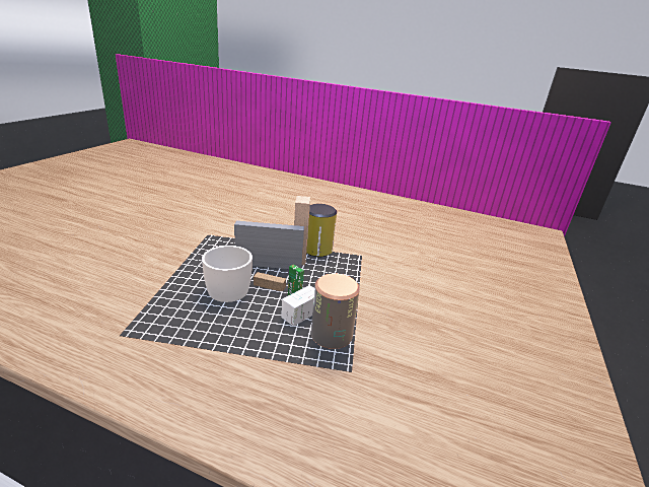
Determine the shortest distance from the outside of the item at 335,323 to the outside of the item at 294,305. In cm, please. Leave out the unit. 2.5
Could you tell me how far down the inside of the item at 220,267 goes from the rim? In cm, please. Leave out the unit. 7.5
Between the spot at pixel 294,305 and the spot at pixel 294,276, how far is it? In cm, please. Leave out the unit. 7.4
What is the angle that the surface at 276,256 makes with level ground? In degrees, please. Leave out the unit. 90
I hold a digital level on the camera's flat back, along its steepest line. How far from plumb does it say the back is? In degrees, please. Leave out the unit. 28
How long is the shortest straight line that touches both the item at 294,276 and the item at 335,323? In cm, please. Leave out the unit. 7.2
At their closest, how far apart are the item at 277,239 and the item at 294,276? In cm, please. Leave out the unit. 9.7
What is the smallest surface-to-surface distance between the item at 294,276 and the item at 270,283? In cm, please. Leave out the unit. 2.0
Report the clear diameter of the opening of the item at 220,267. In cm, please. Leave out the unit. 8.6
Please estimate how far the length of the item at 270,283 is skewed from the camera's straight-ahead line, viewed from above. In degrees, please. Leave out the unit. 77
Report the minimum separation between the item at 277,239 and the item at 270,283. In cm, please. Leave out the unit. 5.6
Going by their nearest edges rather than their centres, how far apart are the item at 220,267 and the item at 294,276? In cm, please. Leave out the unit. 7.3
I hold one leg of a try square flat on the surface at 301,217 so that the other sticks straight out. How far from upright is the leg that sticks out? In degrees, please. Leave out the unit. 90
